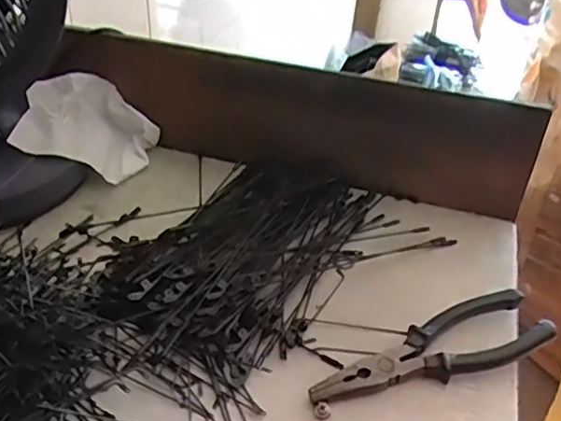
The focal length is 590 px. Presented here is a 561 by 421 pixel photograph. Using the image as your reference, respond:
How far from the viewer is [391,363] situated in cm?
39.3

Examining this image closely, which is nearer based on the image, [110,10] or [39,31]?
[39,31]

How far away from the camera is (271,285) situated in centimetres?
44.2

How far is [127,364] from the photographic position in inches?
15.10

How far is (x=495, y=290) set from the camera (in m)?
0.445

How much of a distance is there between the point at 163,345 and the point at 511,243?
31.7 centimetres

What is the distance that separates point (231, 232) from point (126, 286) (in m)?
0.102

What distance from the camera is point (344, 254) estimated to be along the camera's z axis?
496 millimetres

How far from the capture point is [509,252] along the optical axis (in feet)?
1.687

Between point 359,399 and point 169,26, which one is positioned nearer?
point 359,399

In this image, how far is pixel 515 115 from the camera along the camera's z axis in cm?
52.0

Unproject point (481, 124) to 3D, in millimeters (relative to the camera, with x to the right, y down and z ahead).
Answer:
(185, -79, 536)

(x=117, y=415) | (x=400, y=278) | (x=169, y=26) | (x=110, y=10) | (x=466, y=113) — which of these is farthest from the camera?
(x=169, y=26)

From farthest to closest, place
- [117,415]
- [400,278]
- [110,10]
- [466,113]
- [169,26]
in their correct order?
[169,26], [110,10], [466,113], [400,278], [117,415]

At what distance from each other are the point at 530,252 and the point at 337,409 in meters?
0.943

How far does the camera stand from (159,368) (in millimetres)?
392

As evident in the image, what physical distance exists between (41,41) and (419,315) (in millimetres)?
341

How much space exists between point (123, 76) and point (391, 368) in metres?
0.394

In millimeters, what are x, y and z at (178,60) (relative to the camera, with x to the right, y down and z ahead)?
(-97, -144, 567)

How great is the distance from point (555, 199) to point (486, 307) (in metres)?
0.717

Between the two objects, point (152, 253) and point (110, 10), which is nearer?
point (152, 253)

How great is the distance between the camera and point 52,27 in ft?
1.369

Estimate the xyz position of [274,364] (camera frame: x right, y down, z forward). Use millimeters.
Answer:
(-4, 104, 399)
